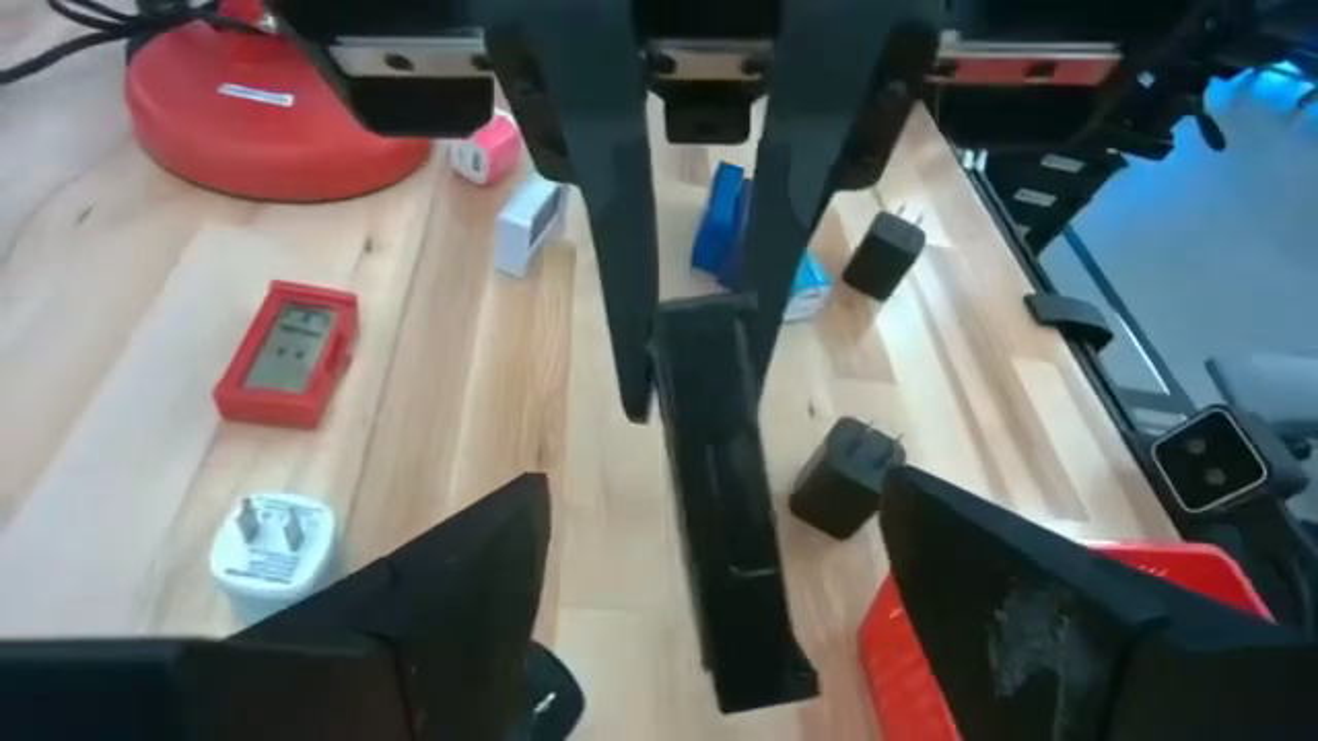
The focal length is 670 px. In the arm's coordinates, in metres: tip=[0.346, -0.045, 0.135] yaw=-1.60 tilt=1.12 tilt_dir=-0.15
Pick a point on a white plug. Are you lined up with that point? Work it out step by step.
White plug: at (270, 540)
Going straight down, the gripper lands at: (725, 493)
Offset right in the picture ≈ -0.103 m
Offset up in the picture ≈ 0.038 m, after correcting for the viewing angle (in raw pixels, the point is below the landing spot)
Picture right, in the arm's axes = (cos(yaw), sin(yaw)) = (cos(-1.60), sin(-1.60)) = (-0.029, -1.000)
Picture up, in the arm's axes = (-sin(yaw), cos(yaw)) = (1.000, -0.029)
Move = offset right × picture right + offset up × picture up = -0.103 × (-0.029, -1.000) + 0.038 × (1.000, -0.029) = (0.041, 0.102) m
Goal = tip + move = (0.346, -0.045) + (0.041, 0.102) = (0.387, 0.057) m
Distance to move = √(0.041² + 0.102²) = 0.110 m
Lined up (within 0.02 m)? 0.110 ≥ 0.02, so no
